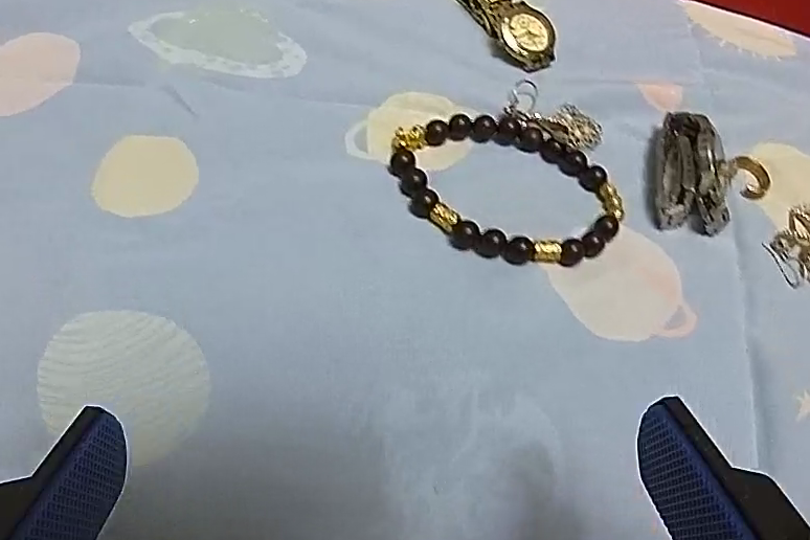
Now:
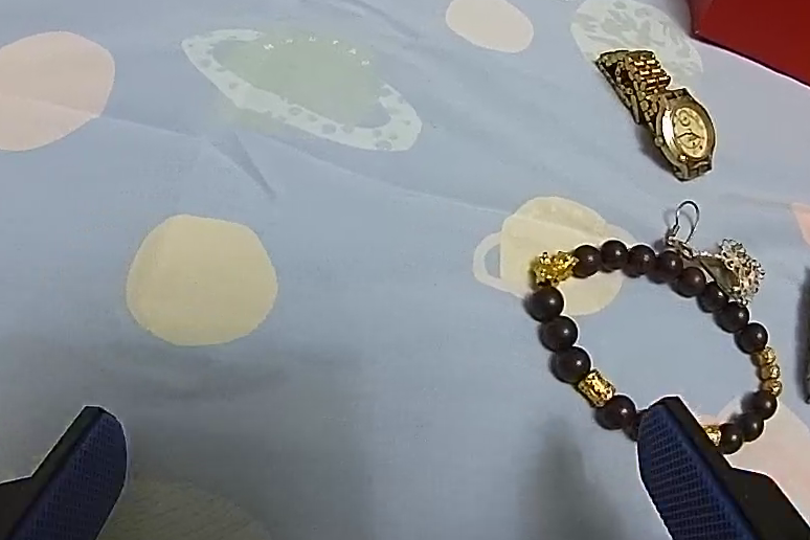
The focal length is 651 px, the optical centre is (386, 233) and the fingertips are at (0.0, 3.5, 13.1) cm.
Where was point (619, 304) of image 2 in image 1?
[468, 161]
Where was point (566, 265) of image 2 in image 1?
[417, 134]
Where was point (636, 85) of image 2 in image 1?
[483, 5]
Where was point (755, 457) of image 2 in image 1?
[603, 269]
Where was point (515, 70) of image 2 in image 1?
[386, 10]
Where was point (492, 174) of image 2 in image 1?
[363, 82]
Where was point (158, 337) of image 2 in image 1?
[115, 214]
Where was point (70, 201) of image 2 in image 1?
[51, 140]
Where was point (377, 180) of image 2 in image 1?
[274, 97]
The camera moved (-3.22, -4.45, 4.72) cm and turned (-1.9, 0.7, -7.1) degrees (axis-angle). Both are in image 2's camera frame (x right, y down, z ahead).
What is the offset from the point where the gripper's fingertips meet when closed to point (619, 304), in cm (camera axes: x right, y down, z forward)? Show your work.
In image 1: (468, 161)
Lens distortion: small
Without the rotation = (468, 161) rotated by (1.9, -0.7, 7.1) degrees = (470, 149)
Parallax in y = 149 − 304 = -155 px
Pixels from centre = 149 − 233 = -84 px
Depth = (focal length × move down − pixels from centre × move ahead) ÷ parallax = (651 × (-4.45) − (-84) × 4.72) ÷ (-155) = (-2896.95 − (-396.48)) ÷ (-155) = -2500.47 ÷ (-155) = 16.1 cm
Right of the camera ≈ 6.1 cm
Down from the camera ≈ 1.8 cm
Offset = (right, down, depth) − fingertips = (6.1, 1.8, 16.1) − (0.0, 3.5, 13.1) = (6.1, -1.7, 3.0) cm
Is that point where the fingertips would close? no
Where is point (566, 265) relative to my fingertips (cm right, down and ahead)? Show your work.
In image 1: (417, 134)
Lens distortion: small
Without the rotation = (417, 134) rotated by (1.9, -0.7, 7.1) degrees = (423, 116)
Parallax in y = 116 − 265 = -149 px
Pixels from centre = 116 − 233 = -117 px
Depth = (focal length × move down − pixels from centre × move ahead) ÷ parallax = (651 × (-4.45) − (-117) × 4.72) ÷ (-149) = (-2896.95 − (-552.24)) ÷ (-149) = -2344.71 ÷ (-149) = 15.7 cm
Right of the camera = (x − centre x) × depth ÷ focal length = (566 − 386) × 15.7 ÷ 651 = 4.3 cm
Down from the camera = (y − centre y) × depth ÷ focal length = (265 − 233) × 15.7 ÷ 651 = 0.8 cm
Offset = (right, down, depth) − fingertips = (4.3, 0.8, 15.7) − (0.0, 3.5, 13.1) = (4.3, -2.7, 2.6) cm
Is that point where the fingertips would close? no
